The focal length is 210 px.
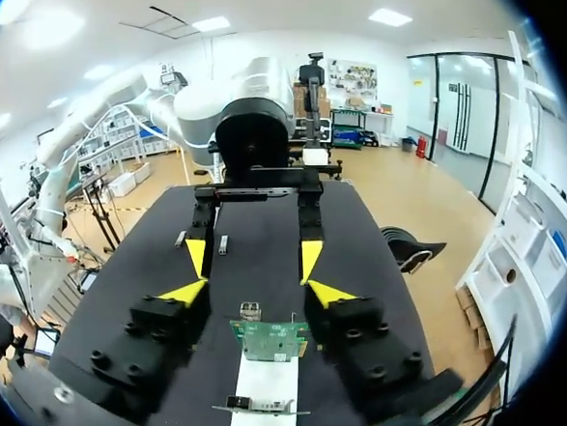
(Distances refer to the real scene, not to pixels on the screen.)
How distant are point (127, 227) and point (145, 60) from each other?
3.65 metres

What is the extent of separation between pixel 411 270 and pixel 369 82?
405.4 centimetres

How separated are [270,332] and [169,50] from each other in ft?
15.29

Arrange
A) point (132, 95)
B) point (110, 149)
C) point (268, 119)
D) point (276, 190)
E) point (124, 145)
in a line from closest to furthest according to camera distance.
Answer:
point (268, 119)
point (276, 190)
point (132, 95)
point (110, 149)
point (124, 145)

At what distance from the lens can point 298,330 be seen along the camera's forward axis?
0.15 m

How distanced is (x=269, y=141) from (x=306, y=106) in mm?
2224

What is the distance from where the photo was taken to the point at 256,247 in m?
0.43

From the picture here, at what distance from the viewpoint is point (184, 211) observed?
0.55m

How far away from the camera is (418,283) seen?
1121 mm

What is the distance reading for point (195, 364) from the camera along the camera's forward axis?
8.38 inches

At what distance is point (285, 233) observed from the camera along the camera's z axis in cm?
47.2

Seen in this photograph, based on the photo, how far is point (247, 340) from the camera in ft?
0.54

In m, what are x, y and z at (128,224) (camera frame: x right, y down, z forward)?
(-1.692, 0.135, 1.778)

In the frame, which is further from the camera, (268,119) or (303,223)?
(303,223)

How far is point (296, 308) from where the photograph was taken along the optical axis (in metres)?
0.31

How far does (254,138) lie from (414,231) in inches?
74.24

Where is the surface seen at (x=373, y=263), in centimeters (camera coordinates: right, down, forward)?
(18.6, 10.3, 38.4)

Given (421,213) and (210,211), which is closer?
(210,211)

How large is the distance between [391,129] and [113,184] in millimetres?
5492

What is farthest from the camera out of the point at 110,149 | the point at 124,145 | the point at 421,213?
the point at 124,145

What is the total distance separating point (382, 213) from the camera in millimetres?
1839

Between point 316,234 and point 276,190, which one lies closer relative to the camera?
point 316,234

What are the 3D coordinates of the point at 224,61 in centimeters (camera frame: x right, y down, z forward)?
(-102.3, -284.1, 291.3)
